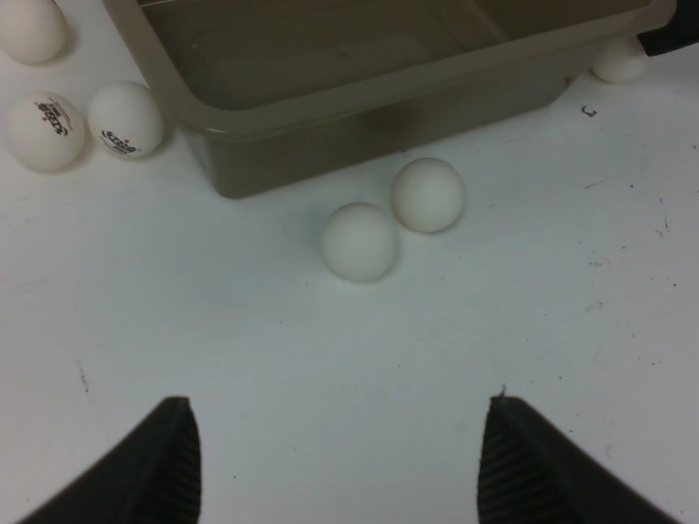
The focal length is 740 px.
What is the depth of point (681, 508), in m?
0.349
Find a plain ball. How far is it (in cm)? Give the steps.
Location: (362, 237)
Opposite edges: (360, 202), (360, 281)
Size in pixels = 281 - 202 = 79 px
Actual size: about 4.0 cm
Distance from the camera = focal length * actual size / size in pixels = 740 * 4.0 / 79 = 37.5 cm
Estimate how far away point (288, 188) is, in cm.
42.1
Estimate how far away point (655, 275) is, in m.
0.438
